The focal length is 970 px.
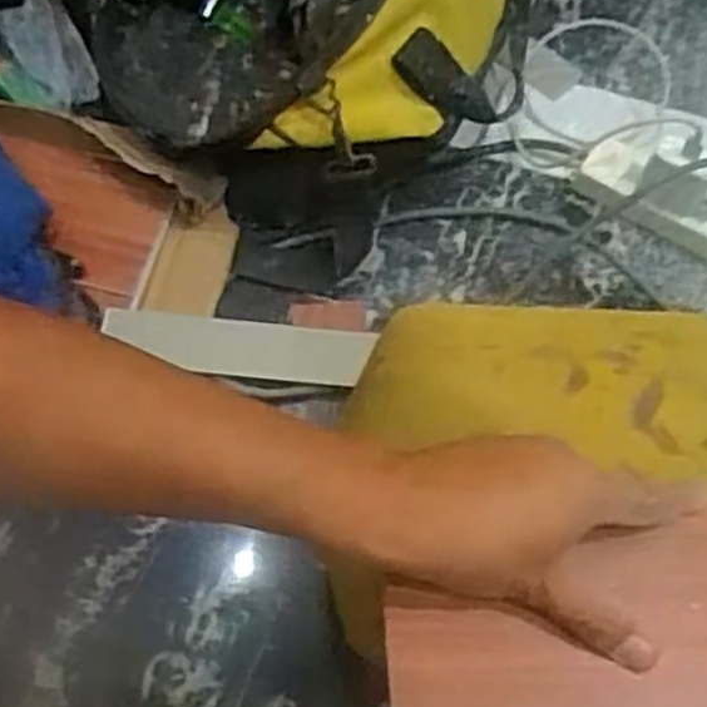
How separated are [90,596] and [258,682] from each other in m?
0.142

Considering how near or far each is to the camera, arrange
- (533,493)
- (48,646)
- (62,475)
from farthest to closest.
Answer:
(48,646) > (533,493) > (62,475)

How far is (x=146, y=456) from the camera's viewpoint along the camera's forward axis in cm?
39.0

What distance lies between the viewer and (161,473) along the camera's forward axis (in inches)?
15.45

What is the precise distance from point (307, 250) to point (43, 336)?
489 millimetres

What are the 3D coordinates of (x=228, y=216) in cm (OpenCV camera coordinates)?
(-11.0, -11.9, 83.7)

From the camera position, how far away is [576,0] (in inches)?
39.30

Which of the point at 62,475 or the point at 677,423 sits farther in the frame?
the point at 677,423

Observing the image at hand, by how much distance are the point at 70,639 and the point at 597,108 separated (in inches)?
26.48

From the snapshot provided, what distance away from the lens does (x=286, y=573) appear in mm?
726

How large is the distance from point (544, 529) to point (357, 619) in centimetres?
31.8

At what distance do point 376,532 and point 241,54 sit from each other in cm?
51.6

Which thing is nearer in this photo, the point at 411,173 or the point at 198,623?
the point at 198,623

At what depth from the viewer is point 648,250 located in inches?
34.60

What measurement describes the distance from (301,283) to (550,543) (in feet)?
1.529

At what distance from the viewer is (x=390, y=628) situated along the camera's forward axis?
446 mm

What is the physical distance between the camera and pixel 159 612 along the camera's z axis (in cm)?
71.3

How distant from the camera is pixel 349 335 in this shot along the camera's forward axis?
31.94 inches

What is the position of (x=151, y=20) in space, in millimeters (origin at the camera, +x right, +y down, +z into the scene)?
(-177, -288, 832)

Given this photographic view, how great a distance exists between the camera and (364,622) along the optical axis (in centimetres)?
71.1

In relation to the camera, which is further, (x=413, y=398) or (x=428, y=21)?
(x=428, y=21)

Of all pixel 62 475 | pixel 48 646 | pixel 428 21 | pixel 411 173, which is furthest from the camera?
pixel 411 173

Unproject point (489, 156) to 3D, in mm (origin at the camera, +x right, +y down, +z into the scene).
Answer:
(123, -182, 911)
